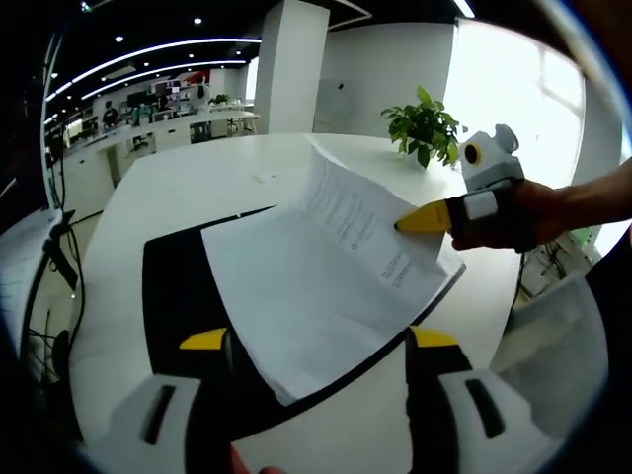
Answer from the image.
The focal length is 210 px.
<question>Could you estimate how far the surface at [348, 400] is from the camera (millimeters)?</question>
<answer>149</answer>
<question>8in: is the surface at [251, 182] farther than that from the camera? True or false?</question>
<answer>true</answer>
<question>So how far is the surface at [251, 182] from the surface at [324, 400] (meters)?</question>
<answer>0.469</answer>
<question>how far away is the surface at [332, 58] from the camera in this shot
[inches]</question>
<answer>101.4</answer>
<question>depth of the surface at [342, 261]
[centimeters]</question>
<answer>28.9</answer>
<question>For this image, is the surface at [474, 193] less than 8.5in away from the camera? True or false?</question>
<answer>true</answer>
